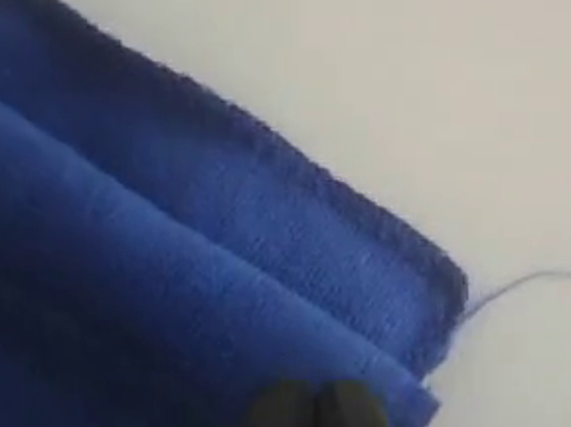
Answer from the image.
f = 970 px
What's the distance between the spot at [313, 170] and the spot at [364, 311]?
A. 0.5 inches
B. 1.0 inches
B. 1.0 inches
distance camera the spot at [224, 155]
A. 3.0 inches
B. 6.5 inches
B. 6.5 inches
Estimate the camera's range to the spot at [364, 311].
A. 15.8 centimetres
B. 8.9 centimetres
A. 15.8 centimetres
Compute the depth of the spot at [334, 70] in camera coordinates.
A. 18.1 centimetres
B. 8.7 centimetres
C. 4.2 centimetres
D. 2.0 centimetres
A. 18.1 centimetres
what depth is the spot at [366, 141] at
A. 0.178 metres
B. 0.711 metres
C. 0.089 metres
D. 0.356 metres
A. 0.178 metres
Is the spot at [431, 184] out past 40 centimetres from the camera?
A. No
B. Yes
A. No
